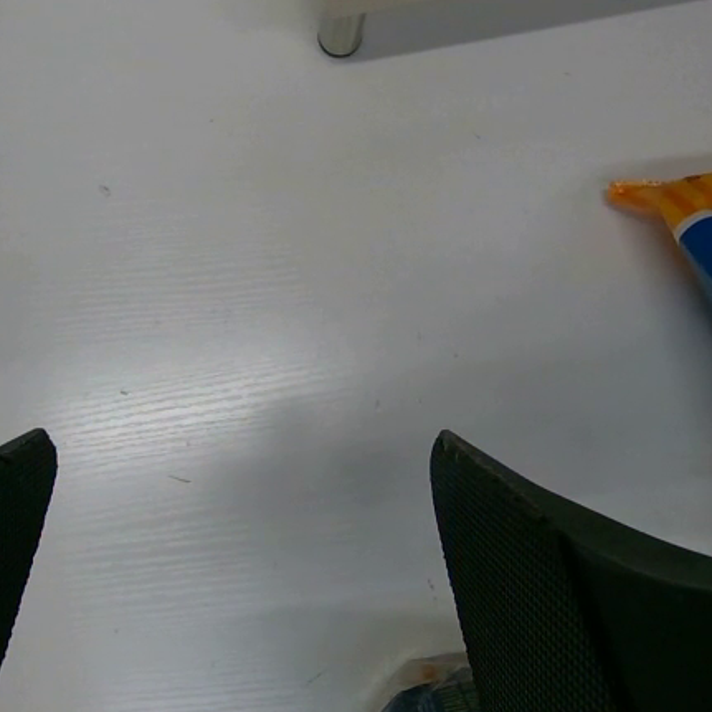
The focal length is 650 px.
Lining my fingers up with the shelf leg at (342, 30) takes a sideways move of 46 mm to the right.
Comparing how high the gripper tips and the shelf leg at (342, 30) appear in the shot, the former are lower.
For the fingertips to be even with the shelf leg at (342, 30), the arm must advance 283 mm.
